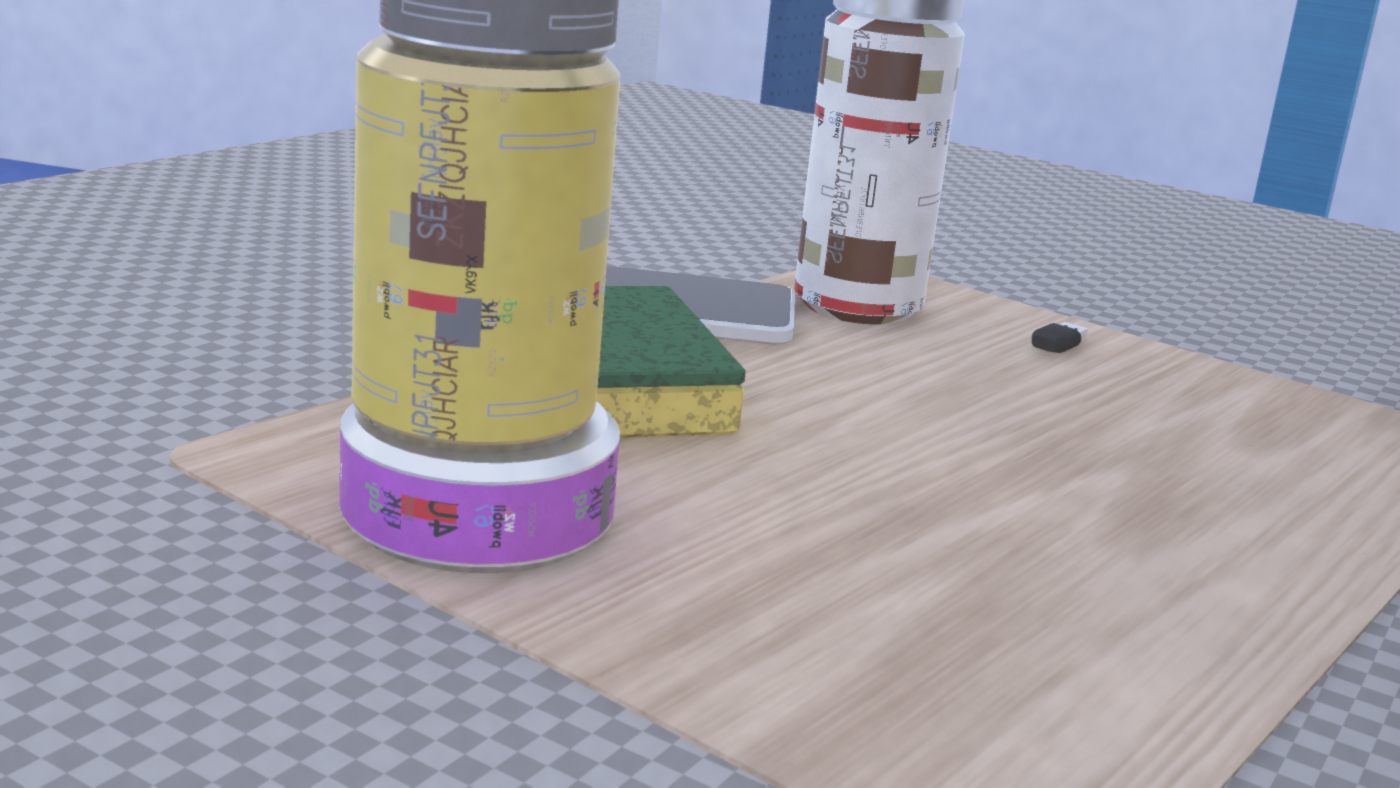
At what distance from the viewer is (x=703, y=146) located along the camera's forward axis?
106.4 cm

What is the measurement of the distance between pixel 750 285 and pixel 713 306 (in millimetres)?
42

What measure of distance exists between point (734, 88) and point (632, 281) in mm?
2720

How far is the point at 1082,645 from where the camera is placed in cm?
44.9

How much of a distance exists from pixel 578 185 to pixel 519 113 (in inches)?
1.12

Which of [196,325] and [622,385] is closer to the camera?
[622,385]

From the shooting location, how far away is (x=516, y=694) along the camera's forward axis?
0.40m

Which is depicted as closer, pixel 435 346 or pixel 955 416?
pixel 435 346

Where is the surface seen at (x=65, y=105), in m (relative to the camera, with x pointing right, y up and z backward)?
(-1.506, 0.685, -3.711)

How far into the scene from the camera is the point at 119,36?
142.69 inches

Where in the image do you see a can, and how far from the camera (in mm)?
(479,247), 425 mm

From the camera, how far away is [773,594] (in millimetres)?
461

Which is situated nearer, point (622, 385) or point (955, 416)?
point (622, 385)

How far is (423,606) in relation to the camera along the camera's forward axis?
1.439 feet

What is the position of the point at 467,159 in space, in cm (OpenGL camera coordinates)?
(-6.2, 6.2, -41.6)

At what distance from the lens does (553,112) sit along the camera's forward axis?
1.371ft

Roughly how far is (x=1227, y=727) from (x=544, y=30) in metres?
0.26

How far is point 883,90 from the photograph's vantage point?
673 mm
